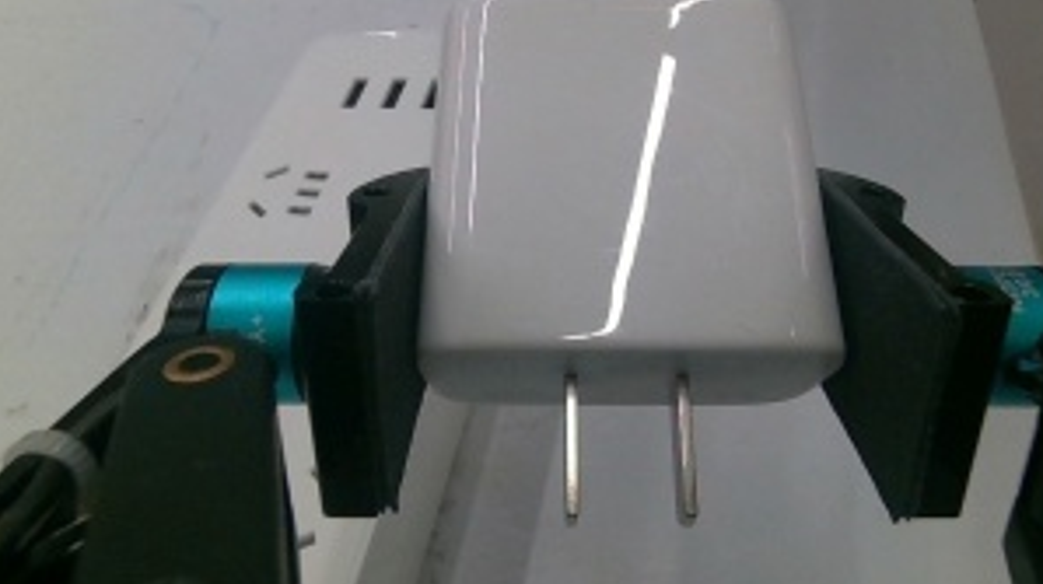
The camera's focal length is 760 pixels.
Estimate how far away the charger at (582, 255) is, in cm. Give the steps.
Actual size ≈ 4.9 cm
Edge pixels: (425, 255), (827, 255)
Size in the image = 827 - 425 = 402 px
Distance from the camera = focal length · actual size / size in the image = 760 · 4.9 / 402 = 9.3 cm
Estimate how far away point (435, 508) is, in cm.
18.3
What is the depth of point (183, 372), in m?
0.069
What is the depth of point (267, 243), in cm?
21.2
